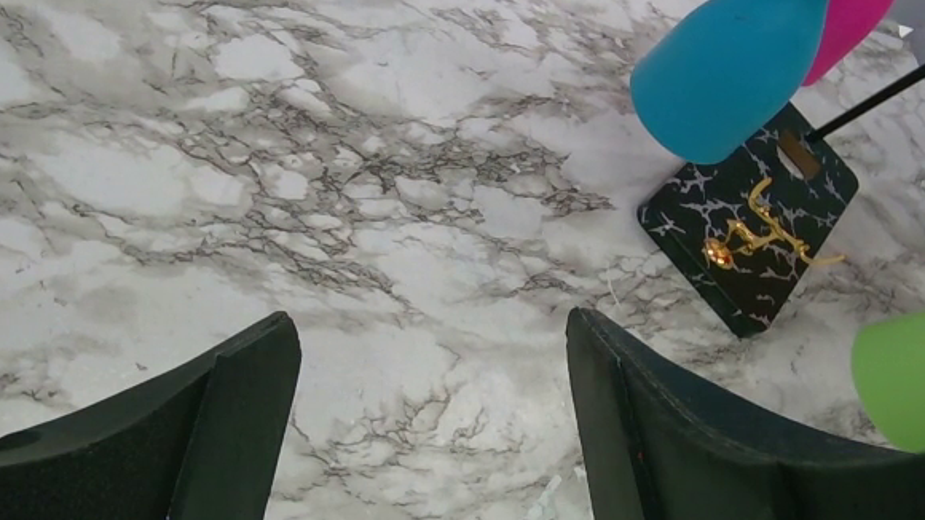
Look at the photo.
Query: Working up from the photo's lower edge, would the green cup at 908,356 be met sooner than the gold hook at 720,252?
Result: yes
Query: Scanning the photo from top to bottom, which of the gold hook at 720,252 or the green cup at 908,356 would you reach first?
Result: the gold hook
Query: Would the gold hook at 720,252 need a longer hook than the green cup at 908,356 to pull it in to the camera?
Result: yes
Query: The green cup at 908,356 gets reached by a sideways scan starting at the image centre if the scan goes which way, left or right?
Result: right
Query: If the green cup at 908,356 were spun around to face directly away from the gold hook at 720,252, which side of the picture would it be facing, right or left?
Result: right
